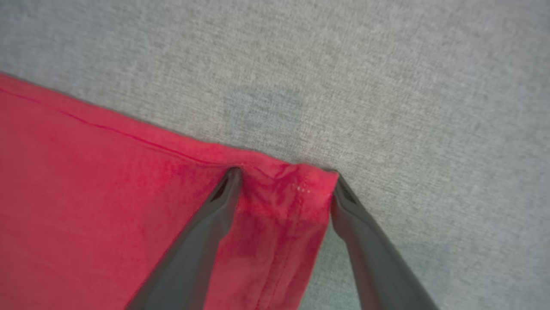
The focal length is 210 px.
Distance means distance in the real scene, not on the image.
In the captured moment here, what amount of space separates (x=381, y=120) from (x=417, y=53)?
0.107ft

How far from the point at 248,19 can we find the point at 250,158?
58 millimetres

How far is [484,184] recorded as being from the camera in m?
0.098

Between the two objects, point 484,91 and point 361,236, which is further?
point 484,91

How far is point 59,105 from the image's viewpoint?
8.9 centimetres

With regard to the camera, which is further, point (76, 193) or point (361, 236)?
point (76, 193)

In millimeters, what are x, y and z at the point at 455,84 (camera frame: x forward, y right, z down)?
(91, 82, -32)

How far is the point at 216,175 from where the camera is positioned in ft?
0.314

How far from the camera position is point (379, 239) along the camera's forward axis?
0.068 meters

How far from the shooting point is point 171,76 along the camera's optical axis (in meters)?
0.089

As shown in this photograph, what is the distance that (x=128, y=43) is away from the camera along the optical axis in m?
0.087

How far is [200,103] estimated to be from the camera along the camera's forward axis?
0.091 meters

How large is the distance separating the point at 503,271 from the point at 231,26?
0.187m

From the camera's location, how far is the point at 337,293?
0.108 metres

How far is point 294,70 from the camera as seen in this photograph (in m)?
0.090

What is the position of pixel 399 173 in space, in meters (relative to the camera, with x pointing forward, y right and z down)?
(0.097, 0.059, 0.009)

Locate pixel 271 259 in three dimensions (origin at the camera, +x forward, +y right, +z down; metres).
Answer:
(0.102, -0.001, 0.051)

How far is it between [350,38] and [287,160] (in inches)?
2.30

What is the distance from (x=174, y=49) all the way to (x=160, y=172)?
0.053 meters
